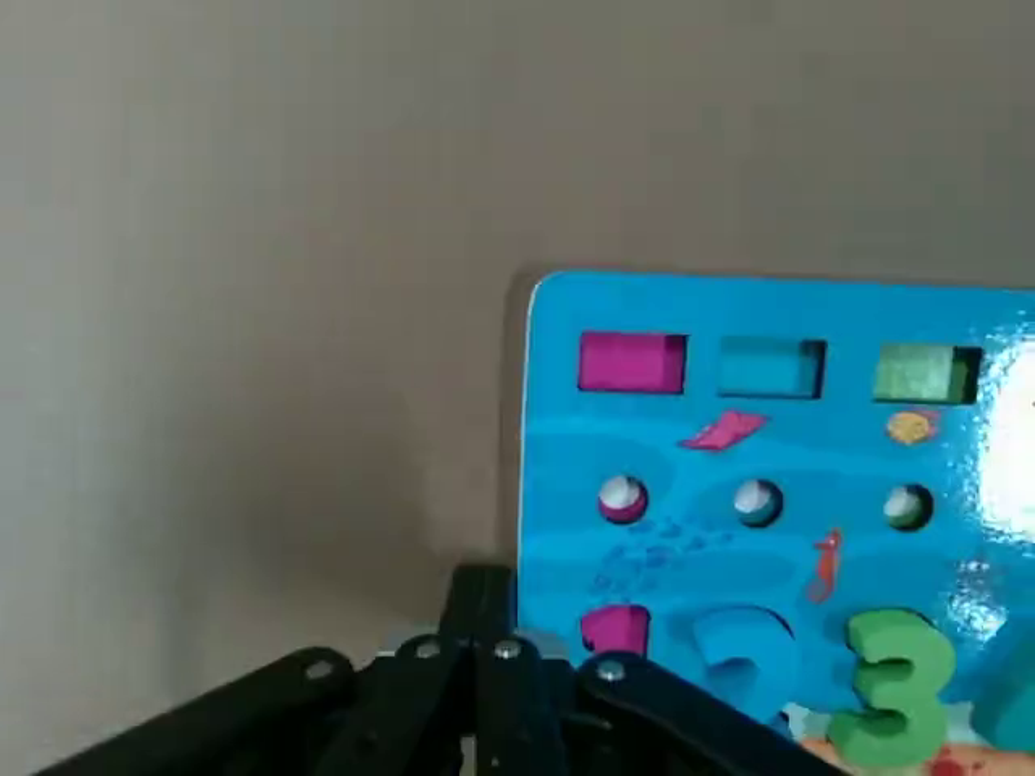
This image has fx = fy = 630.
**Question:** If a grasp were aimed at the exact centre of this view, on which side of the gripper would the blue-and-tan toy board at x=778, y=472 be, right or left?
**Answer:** Right

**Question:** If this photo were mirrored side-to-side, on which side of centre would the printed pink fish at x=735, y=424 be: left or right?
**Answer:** Left

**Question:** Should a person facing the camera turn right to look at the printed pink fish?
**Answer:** No

